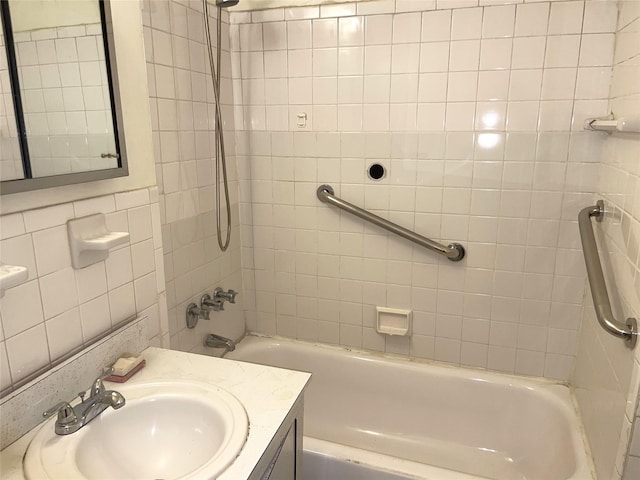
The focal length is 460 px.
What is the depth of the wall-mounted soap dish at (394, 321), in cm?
196.3
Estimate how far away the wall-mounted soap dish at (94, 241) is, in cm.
104.7
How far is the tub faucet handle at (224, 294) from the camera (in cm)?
184.0
